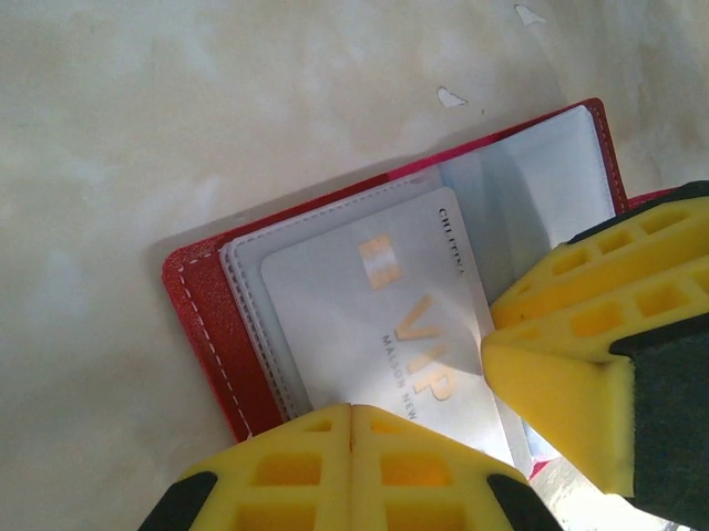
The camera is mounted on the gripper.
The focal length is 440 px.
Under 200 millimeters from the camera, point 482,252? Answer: Yes
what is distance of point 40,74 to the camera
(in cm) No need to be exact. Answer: 8 centimeters
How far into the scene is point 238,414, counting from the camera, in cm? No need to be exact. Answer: 9 centimeters
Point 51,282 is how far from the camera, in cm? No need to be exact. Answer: 8 centimeters
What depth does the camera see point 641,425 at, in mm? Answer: 80 millimeters
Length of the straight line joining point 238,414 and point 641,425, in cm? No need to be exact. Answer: 8 centimeters
